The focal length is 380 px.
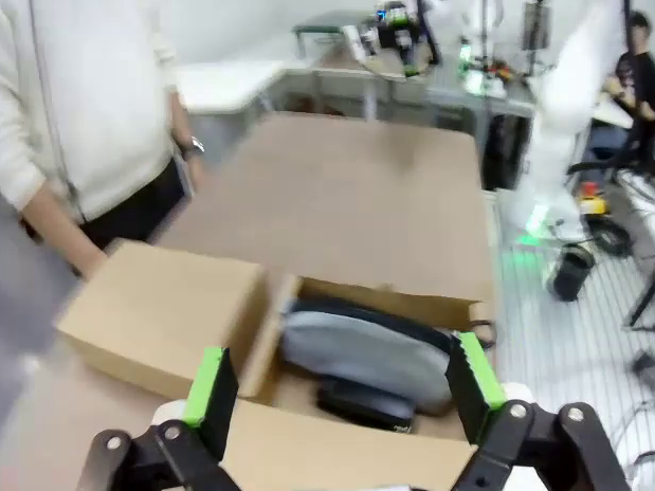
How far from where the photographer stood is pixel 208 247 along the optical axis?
64.5cm

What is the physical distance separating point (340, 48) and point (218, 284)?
1.989 meters

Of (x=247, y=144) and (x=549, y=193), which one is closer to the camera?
(x=549, y=193)

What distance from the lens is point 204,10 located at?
2.088 m

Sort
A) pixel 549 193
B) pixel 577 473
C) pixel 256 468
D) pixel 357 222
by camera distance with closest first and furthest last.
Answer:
pixel 577 473 → pixel 256 468 → pixel 357 222 → pixel 549 193

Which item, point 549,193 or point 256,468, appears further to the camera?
point 549,193

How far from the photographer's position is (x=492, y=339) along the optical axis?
39.7 cm

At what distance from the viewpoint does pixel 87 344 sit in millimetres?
380

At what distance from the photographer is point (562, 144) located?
709 mm

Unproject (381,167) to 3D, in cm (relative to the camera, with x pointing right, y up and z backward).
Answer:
(12.0, 17.2, -83.3)

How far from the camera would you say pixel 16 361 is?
3.566 feet

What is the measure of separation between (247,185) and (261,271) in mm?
358

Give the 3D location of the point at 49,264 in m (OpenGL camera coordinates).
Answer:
(-1.093, -0.068, -1.228)

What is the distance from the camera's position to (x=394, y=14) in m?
0.574

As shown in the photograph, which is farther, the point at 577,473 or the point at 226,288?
the point at 226,288

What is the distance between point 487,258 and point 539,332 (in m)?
0.204

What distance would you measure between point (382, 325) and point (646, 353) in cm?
58.2

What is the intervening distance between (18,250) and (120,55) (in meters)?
0.979

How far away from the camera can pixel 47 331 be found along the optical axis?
124.1 centimetres

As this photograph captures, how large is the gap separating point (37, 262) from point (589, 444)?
63.41 inches

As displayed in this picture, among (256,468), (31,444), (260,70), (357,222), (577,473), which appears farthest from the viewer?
(260,70)

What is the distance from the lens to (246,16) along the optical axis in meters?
2.535

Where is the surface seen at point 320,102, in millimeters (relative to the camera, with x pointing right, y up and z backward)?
(-54, 1079, -2750)
